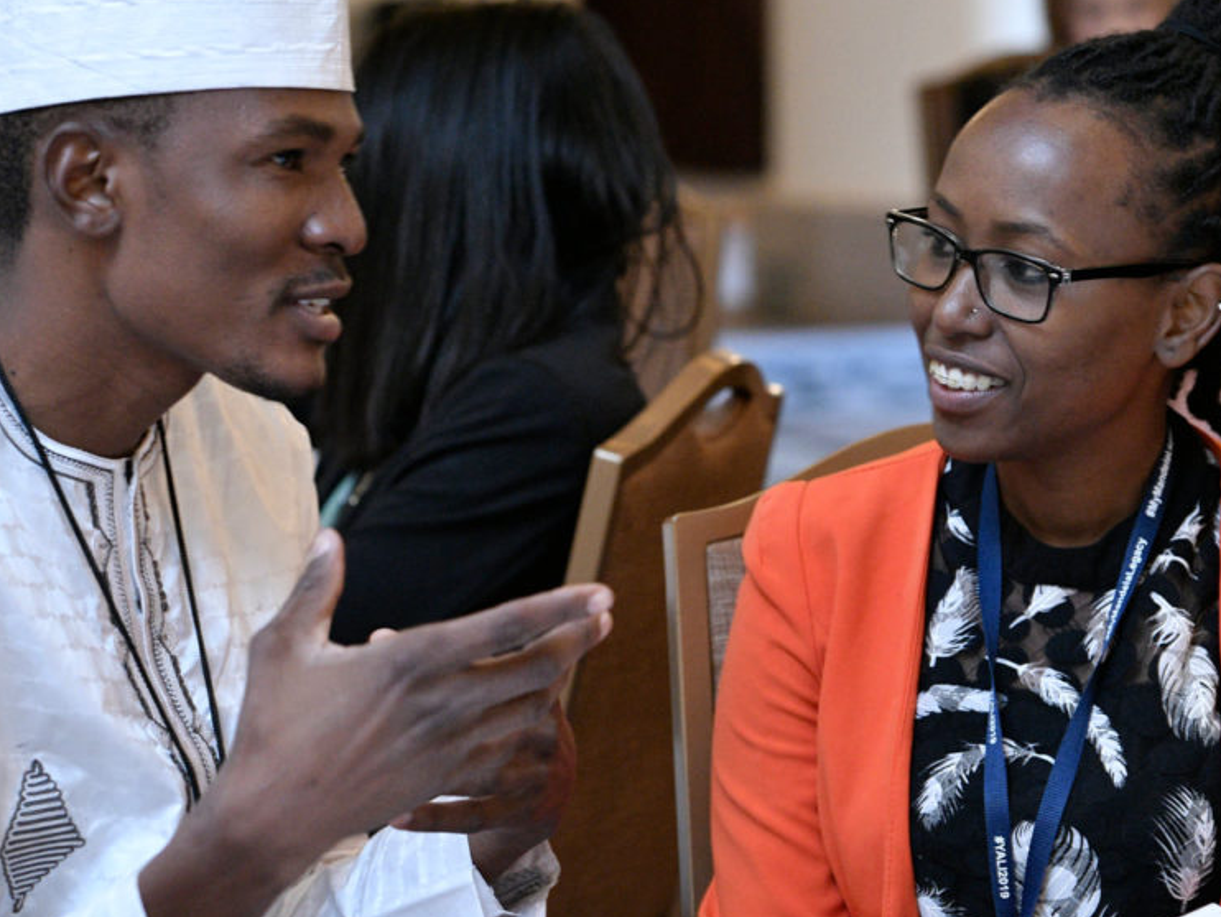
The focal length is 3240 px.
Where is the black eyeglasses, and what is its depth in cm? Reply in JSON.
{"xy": [991, 267], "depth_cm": 205.1}
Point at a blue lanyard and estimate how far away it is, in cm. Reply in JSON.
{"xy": [1072, 736], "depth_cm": 200.2}
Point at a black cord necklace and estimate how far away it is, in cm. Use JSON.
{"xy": [104, 583], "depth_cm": 192.2}
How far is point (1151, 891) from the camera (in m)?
1.99
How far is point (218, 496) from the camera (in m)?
2.06
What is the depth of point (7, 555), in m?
1.86
